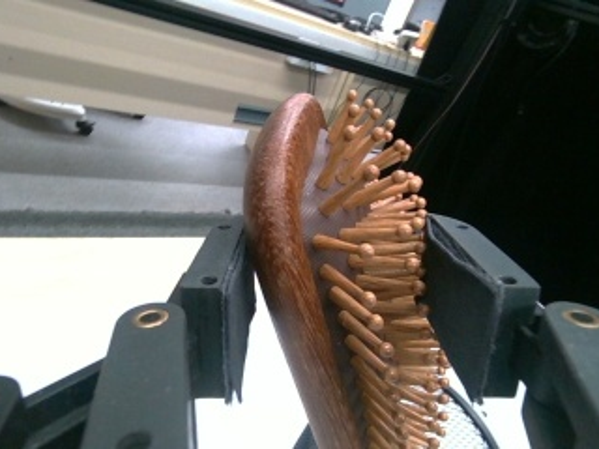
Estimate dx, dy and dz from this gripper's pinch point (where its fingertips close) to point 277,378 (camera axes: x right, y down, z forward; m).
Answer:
(-0.025, 0.104, 0.177)

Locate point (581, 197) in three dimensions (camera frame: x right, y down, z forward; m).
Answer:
(0.796, -0.077, 1.144)

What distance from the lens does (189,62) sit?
1.21 metres

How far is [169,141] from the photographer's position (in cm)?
185.8

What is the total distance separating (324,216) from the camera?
0.344 feet

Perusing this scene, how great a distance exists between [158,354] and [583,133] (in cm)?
137.8

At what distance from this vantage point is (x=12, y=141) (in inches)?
57.14

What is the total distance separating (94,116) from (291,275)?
2.02m

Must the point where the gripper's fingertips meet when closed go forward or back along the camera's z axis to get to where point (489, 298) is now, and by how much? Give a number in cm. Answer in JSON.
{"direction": "back", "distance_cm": 3.5}

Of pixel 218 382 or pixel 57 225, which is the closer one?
pixel 218 382

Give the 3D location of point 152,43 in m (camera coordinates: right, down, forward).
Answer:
(-0.416, -0.513, 1.137)

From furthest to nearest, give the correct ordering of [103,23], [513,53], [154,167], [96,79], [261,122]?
[154,167] → [261,122] → [513,53] → [96,79] → [103,23]

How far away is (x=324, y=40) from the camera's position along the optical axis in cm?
127.1

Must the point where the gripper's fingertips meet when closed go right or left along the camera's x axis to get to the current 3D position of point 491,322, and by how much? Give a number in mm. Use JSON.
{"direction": "right", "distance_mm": 27}

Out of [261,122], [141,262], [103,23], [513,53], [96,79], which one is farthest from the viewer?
[261,122]

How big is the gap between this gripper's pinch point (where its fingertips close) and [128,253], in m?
0.29

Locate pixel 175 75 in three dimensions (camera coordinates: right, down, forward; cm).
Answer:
(-37.9, -45.4, 122.7)

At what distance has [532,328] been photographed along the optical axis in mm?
76

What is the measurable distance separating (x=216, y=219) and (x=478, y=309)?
1.46m

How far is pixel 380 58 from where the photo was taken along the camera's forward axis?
4.617 feet

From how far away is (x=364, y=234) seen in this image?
0.10 m

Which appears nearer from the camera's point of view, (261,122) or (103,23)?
(103,23)

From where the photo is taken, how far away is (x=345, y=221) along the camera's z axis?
0.11m

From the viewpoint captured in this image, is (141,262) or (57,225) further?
(57,225)

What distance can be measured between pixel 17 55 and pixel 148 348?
50.45 inches

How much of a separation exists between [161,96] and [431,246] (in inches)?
51.50

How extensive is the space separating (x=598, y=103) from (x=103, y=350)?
1.33 m
